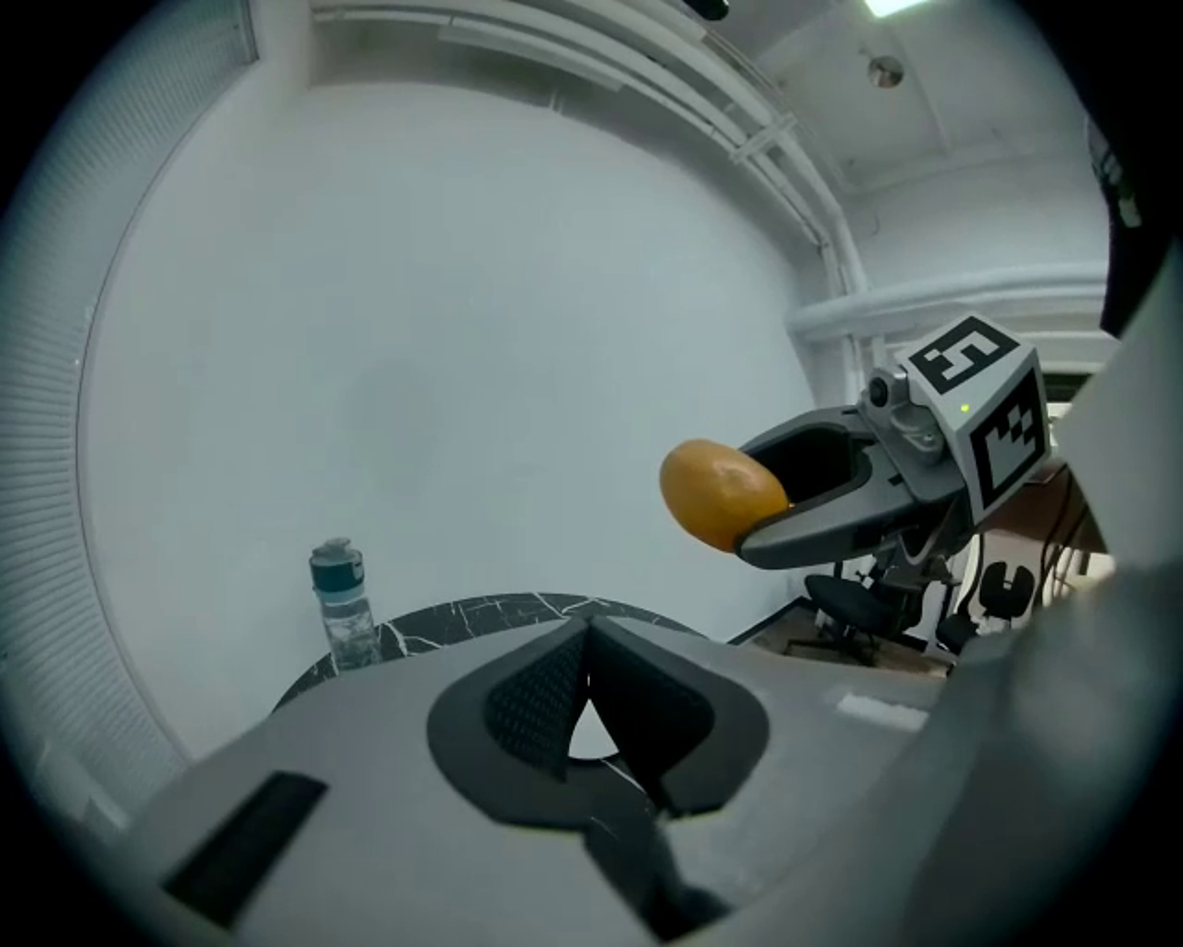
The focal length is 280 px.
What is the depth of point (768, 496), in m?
0.141
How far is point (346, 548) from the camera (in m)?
0.282
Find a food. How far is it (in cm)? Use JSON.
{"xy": [723, 492], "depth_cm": 14.2}
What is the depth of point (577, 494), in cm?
83.6
